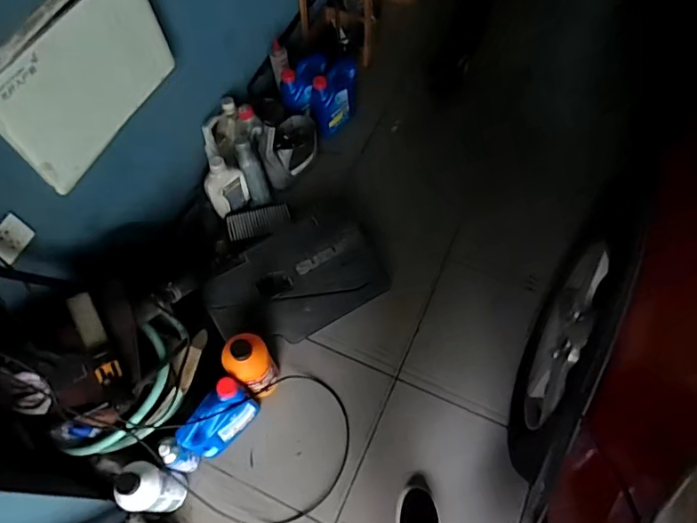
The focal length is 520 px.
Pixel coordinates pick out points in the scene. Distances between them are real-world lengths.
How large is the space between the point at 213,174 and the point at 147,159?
225mm

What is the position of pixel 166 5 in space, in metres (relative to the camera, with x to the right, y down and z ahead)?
(-0.399, -0.561, 1.137)

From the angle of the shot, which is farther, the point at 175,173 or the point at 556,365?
the point at 175,173

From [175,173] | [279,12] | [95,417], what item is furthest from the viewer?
[279,12]

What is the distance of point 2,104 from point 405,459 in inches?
45.65

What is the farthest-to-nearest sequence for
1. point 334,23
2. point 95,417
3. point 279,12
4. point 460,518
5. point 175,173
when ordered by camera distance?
point 334,23
point 279,12
point 175,173
point 460,518
point 95,417

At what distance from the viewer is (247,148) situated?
1.450 m

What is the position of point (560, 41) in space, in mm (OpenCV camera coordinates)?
(861, -894, 2105)

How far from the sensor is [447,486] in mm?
1280

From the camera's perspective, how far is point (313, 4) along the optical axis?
1797mm

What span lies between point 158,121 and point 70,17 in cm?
32.9

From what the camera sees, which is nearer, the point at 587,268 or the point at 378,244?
the point at 587,268

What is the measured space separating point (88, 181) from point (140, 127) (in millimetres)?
171

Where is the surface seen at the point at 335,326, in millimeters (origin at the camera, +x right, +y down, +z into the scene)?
(-35, 177, 1405)

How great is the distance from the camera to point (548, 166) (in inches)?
90.36

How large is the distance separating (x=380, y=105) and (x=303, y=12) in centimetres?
40.6

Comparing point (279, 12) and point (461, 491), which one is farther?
point (279, 12)

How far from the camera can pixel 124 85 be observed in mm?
1109

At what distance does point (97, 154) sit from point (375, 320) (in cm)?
78.7

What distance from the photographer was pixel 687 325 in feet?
2.008

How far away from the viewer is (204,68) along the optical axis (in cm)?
135.1

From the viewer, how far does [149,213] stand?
1338 mm

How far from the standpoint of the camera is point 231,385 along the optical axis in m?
1.174
